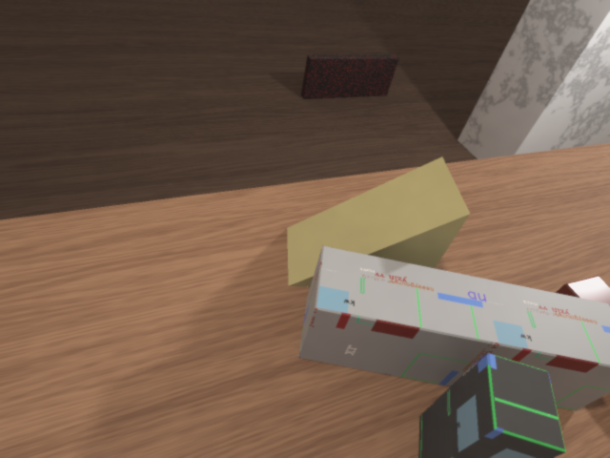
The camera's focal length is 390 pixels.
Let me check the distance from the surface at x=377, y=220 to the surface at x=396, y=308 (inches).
2.9
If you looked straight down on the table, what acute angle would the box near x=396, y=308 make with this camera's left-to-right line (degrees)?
7
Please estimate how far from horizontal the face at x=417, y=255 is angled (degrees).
90
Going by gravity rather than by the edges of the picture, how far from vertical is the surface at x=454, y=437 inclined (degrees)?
0
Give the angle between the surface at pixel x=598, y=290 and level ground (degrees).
0
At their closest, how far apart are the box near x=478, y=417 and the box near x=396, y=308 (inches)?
0.8
